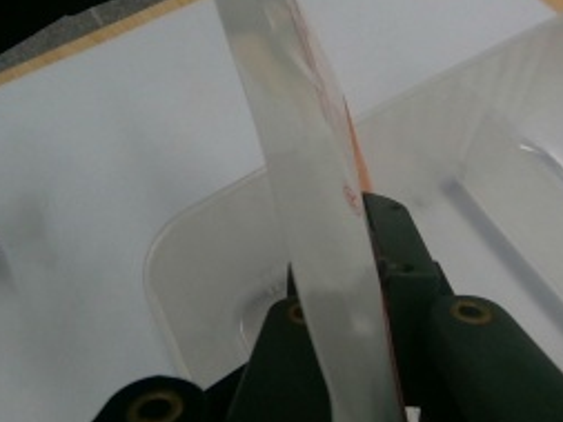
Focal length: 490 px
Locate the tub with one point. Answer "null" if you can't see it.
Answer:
(559, 216)
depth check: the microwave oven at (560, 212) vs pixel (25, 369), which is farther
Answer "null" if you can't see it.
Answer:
null
